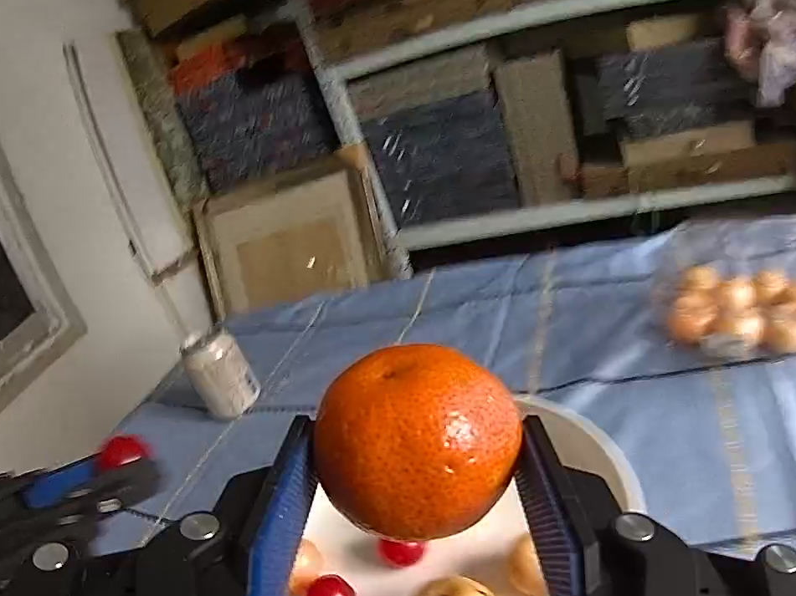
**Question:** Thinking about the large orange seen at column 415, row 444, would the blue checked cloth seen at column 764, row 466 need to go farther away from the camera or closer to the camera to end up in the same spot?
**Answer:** closer

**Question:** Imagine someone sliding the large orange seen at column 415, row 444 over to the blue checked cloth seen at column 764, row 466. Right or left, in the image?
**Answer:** right

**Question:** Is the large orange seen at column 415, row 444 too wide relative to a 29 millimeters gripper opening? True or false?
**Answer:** true

